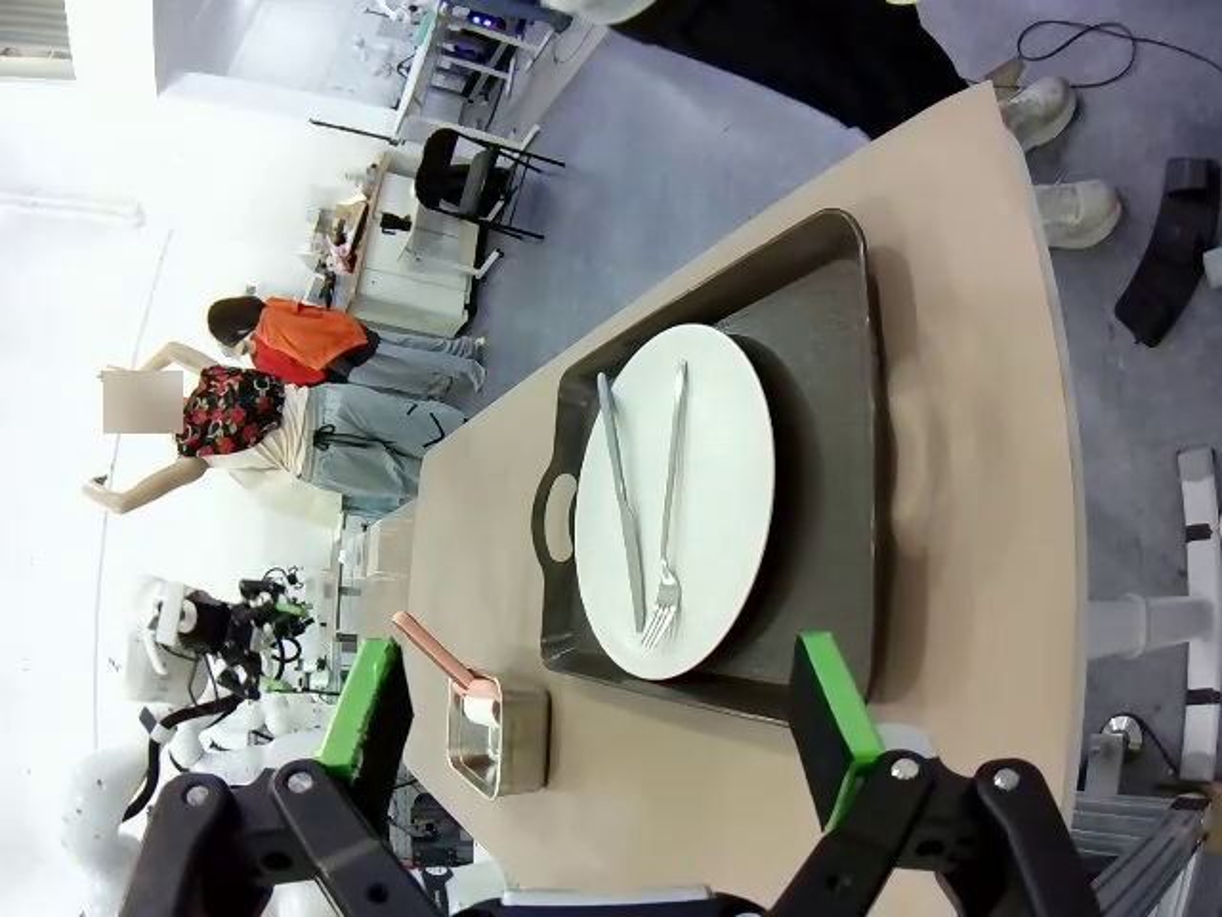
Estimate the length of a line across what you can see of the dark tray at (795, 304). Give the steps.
Real span: about 29.6 cm
Edge pixels: (708, 281), (708, 705)
Span in pixels = 705 - 281 = 424 px
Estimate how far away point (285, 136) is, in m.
3.74
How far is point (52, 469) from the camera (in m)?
3.27
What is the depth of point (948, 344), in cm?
32.8
